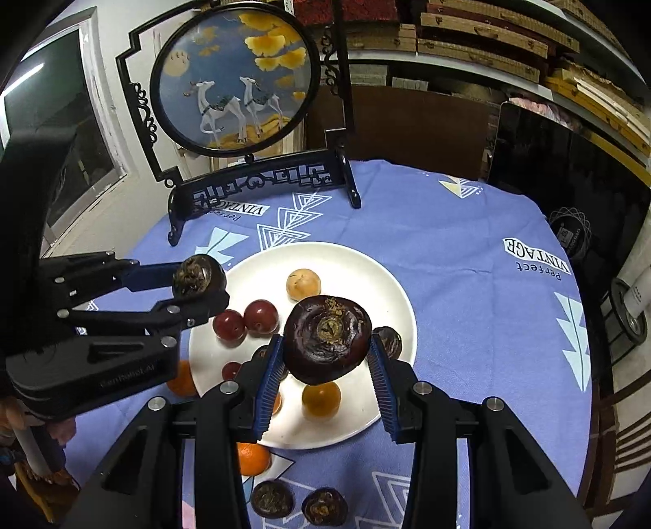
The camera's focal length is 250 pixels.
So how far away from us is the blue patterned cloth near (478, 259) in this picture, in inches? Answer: I'd say 13.1 inches.
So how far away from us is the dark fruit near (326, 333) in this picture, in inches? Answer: I'd say 4.4 inches.
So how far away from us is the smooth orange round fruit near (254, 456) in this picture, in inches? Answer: I'd say 6.9 inches.
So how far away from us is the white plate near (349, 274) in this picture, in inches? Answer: I'd say 12.8 inches.
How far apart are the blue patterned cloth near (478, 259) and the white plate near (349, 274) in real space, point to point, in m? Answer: Roughly 0.203 metres.
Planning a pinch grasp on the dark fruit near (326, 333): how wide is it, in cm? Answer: About 4.0 centimetres, judging by the image.
